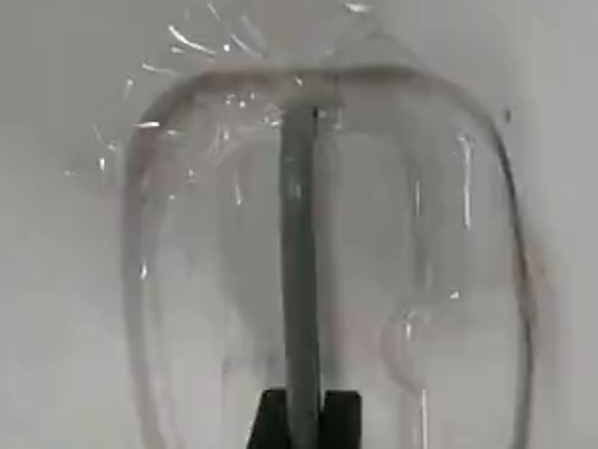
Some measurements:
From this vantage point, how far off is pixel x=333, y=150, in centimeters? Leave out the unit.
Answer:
17.1
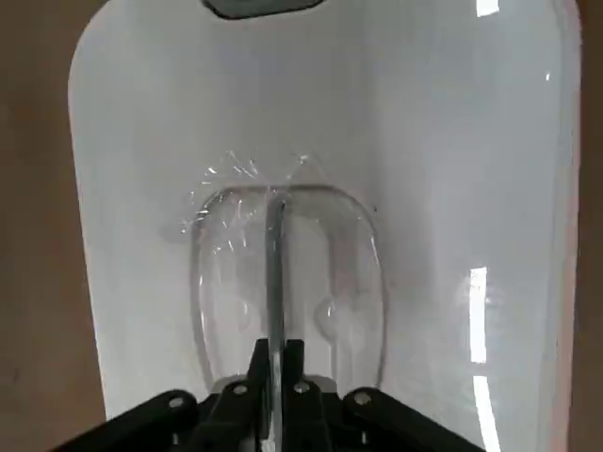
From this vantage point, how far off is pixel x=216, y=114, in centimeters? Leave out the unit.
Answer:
17.4
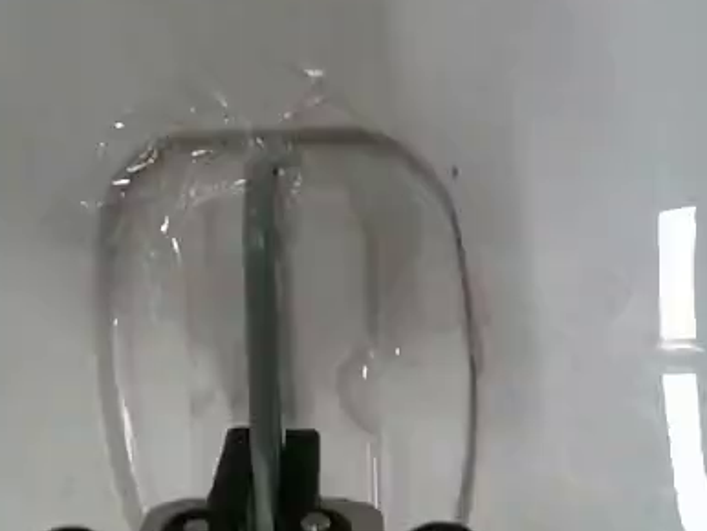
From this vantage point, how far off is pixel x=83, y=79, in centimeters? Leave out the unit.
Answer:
17.5
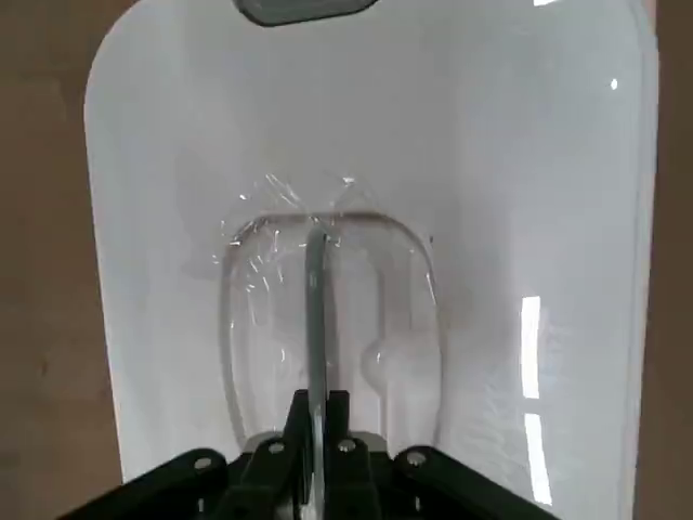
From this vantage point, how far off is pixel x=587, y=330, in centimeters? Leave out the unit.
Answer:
17.2
